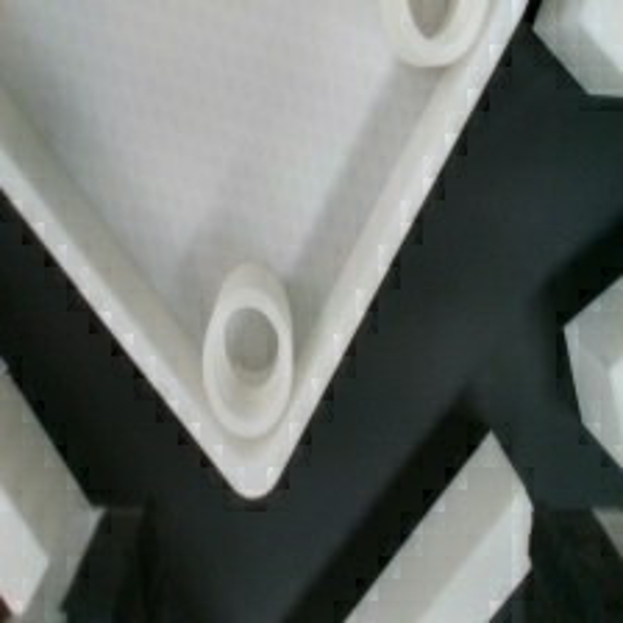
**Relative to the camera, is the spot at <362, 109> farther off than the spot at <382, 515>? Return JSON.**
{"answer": false}

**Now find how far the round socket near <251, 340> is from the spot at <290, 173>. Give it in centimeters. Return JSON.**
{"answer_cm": 4.4}

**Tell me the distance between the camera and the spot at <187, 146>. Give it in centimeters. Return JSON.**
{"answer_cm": 17.4}

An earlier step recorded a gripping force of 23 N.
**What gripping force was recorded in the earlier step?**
The recorded gripping force was 23 N.

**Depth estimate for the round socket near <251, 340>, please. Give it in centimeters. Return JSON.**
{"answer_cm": 18.8}

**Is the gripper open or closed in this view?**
This cannot be clearly determined.

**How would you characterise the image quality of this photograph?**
The image is low in resolution, with visible blocky compression artefacts along the edges.

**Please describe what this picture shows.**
The picture shows the corner of a white, tray-like part with raised edges and hollow round posts, lying on a dark surface with other pale angular pieces around it.

